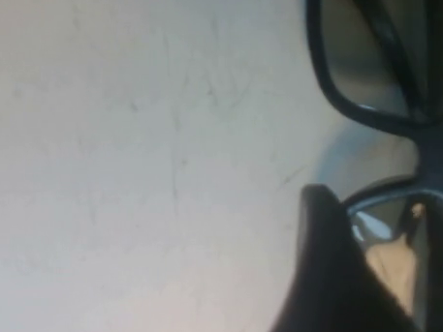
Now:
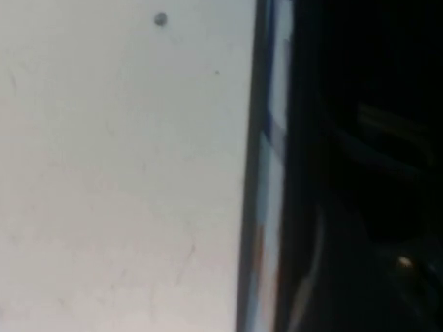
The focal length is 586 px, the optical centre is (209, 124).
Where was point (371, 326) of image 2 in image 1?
on the gripper
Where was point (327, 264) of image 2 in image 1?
on the gripper
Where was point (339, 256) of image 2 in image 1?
on the gripper
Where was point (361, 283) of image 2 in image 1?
on the gripper
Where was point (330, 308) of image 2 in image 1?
on the gripper
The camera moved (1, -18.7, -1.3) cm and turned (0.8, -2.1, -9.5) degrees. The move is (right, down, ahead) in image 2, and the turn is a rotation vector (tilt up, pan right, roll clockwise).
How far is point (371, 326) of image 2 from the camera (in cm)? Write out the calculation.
Same point in image 1: it moves with the camera, so can't triangulate
Depth ≈ 6.9 cm
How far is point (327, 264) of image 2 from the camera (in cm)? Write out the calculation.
Same point in image 1: it moves with the camera, so can't triangulate
Depth ≈ 8.6 cm
